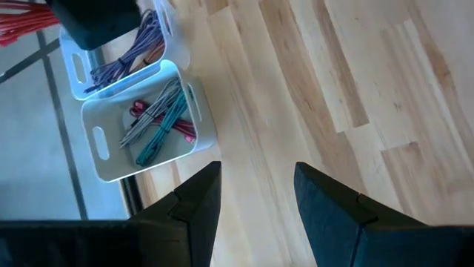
the white bin seen at (107, 119) horizontal side vs hand: left
the white bin seen at (107, 119) approach depth from the jaw tips: 317 mm
